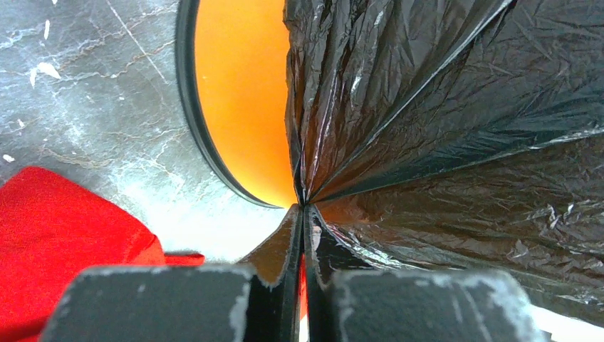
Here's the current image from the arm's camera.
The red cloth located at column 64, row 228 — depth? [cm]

It's about 13.6cm away.

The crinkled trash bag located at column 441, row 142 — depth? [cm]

It's about 18.6cm away.

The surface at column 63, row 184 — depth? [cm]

It's about 13.1cm away.

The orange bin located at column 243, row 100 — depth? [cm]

It's about 21.8cm away.

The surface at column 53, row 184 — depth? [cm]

It's about 12.8cm away.

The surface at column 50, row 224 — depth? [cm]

It's about 13.1cm away.

